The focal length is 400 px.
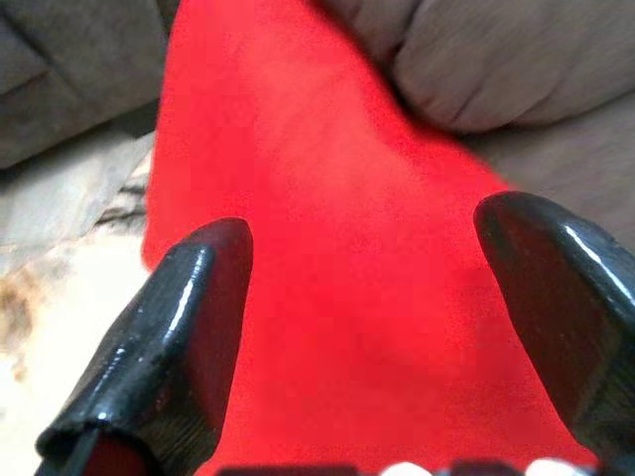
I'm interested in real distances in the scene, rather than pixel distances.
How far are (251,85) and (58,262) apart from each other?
72.8 centimetres

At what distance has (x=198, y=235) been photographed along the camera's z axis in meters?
0.08

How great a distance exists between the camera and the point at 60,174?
2.854 ft

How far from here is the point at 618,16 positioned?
12.5cm

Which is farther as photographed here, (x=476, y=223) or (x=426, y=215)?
(x=426, y=215)

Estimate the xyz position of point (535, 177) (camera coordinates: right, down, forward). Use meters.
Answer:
(0.083, -0.023, 0.151)

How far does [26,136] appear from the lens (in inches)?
29.76

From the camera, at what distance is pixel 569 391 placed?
69 millimetres

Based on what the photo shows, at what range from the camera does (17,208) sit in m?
0.85

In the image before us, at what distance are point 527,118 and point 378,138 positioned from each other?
58 mm

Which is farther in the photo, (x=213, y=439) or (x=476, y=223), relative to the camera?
(x=476, y=223)

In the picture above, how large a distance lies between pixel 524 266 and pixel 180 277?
0.07 m

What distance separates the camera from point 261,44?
0.679ft

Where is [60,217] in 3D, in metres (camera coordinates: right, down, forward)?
(-0.528, -0.038, 0.808)

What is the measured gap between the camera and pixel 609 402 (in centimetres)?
6.1

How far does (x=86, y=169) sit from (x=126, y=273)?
0.31 metres

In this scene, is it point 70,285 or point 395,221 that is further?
point 70,285

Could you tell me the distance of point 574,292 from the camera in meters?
0.07

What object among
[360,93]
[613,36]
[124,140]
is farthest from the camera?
[124,140]

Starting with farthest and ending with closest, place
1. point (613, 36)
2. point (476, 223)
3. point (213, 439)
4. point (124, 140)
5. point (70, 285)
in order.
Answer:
point (124, 140), point (70, 285), point (613, 36), point (476, 223), point (213, 439)

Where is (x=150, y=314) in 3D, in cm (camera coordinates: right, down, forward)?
(-2.6, 1.2, 6.1)

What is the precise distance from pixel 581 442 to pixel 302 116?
150 millimetres

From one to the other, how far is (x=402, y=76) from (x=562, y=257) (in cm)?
12.0
